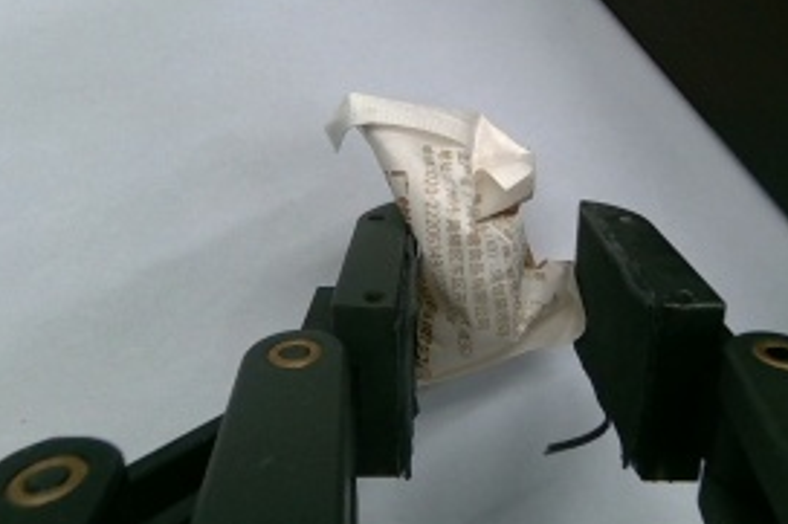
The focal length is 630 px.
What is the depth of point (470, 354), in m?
0.091
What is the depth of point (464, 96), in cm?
13.3
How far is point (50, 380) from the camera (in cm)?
10.8
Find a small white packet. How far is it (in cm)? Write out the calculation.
Location: (499, 299)
Endpoints: (415, 105), (509, 358)
Size in the image = √((509 − 415)² + (358 − 105)²) = 270 px
Physical size ≈ 3.9 cm
Distance = focal length × physical size ÷ size in the image = 630 × 3.9 ÷ 270 = 9.1 cm
